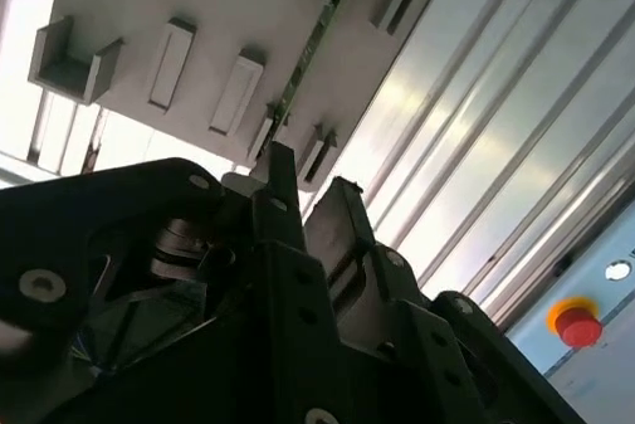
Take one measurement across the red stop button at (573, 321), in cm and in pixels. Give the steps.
True span ≈ 3.7 cm
Edge pixels: (567, 299), (580, 347)
Apparent span = sqrt((580 - 567)^2 + (347 - 299)^2) = 50 px
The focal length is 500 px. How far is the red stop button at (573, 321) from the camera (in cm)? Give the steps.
Depth = focal length * true span / apparent span = 500 * 3.7 / 50 = 37.0 cm
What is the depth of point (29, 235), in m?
0.078
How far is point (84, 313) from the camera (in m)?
0.071
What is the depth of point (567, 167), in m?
0.356
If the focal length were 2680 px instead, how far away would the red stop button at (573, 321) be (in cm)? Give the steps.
Depth = focal length * true span / apparent span = 2680 * 3.7 / 50 = 198.3 cm
